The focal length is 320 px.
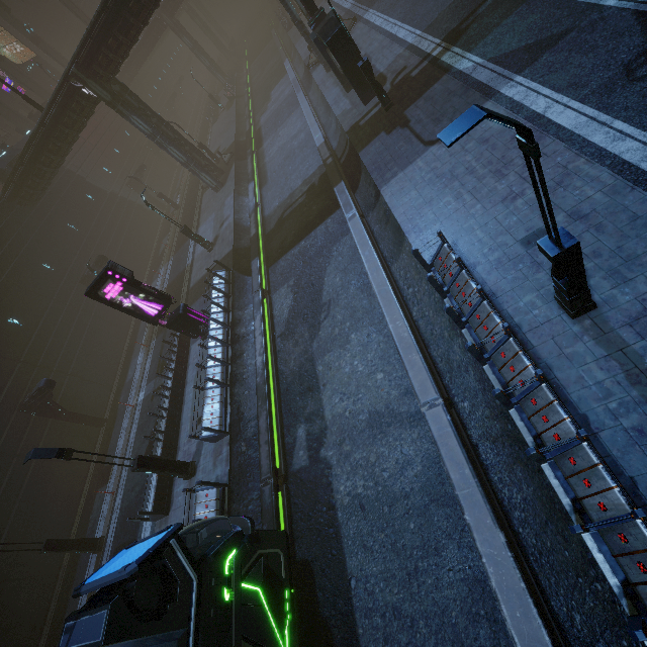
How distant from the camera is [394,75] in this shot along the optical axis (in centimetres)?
1772

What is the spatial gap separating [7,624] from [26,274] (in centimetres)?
2215

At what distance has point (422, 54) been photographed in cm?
1680

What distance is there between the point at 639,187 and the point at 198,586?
13364 millimetres

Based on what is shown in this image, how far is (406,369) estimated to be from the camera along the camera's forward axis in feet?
32.5

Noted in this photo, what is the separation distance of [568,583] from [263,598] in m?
6.79

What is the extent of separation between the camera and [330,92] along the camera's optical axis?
896 inches

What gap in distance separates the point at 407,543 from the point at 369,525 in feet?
4.02

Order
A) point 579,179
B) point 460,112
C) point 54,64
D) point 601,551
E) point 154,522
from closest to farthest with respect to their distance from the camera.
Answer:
1. point 601,551
2. point 579,179
3. point 460,112
4. point 154,522
5. point 54,64

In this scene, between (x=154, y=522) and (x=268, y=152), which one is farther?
(x=268, y=152)

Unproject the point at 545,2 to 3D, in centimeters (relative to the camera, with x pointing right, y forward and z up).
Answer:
(853, 1243, 1233)

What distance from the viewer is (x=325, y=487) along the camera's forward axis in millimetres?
10820

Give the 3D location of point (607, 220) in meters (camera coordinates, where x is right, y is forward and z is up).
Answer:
(6.79, 7.75, 2.46)

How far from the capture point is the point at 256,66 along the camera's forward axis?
165ft

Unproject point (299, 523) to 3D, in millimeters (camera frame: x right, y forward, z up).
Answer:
(-797, 10859, -6702)

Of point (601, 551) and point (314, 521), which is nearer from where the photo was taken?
point (601, 551)

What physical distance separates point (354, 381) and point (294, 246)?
10.1 meters

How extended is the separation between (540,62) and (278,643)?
1929cm

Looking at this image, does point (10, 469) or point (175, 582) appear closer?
point (175, 582)

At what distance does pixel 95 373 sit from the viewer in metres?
25.3

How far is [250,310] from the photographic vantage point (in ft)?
60.5

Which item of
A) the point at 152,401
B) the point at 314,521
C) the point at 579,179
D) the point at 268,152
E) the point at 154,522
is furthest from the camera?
the point at 268,152

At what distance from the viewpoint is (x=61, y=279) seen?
27.4m
